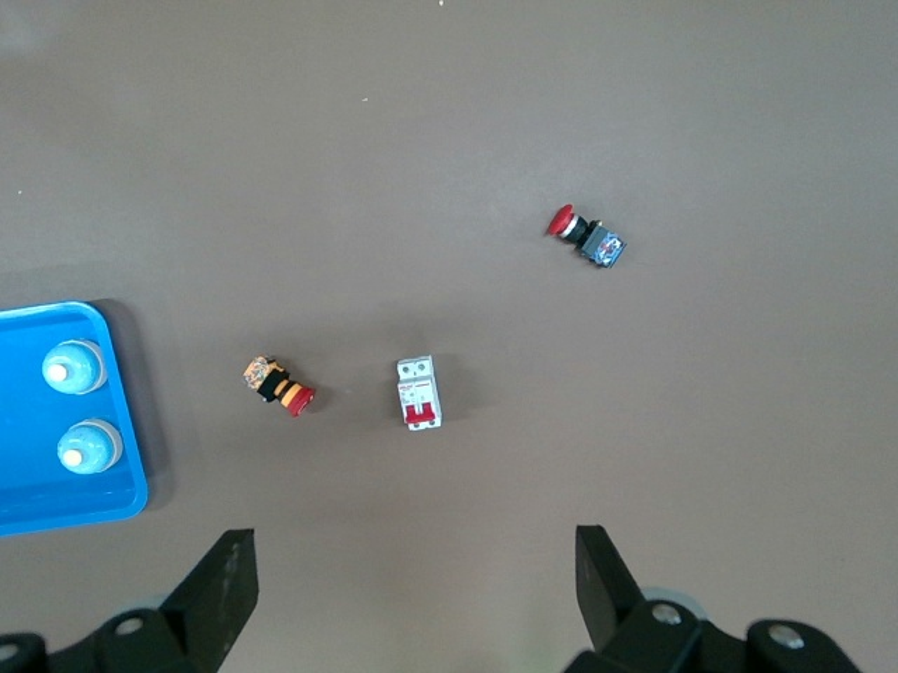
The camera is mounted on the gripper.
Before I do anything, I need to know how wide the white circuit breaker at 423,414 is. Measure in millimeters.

39 mm.

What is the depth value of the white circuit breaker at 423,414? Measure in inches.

22.6 in.

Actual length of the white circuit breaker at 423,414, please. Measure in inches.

3.0 in.

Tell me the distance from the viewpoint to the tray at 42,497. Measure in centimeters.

66.6 cm.

